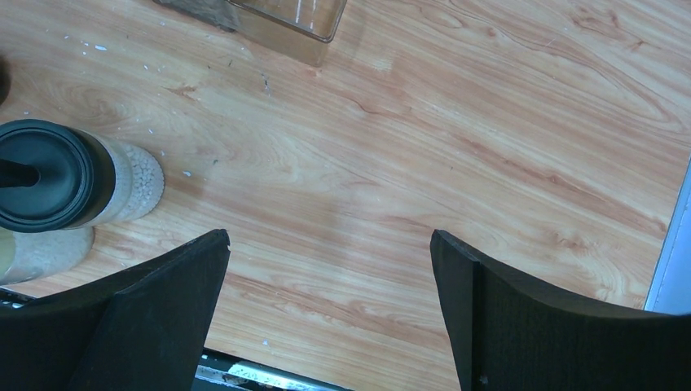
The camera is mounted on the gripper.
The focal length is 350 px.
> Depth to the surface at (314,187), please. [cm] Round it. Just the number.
32
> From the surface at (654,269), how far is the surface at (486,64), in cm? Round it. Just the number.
28
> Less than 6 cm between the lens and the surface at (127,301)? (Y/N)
N
